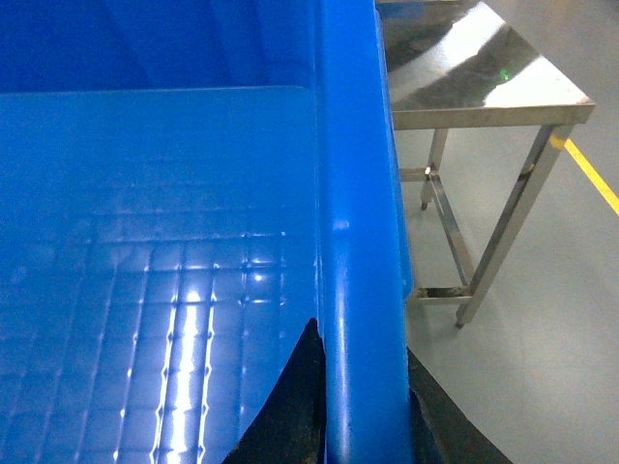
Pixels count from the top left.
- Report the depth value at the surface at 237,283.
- 24.0 cm
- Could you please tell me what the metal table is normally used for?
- It is normally used as a surface for placing or working on things.
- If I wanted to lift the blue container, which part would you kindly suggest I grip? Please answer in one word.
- Rim
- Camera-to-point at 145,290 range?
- 23.9 cm
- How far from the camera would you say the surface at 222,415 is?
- 20.8 cm
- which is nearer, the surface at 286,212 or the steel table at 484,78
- the surface at 286,212
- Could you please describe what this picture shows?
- A blue plastic container with a thick rim fills most of the close-up view, with a shiny metal table standing on a grey floor behind it at the right.
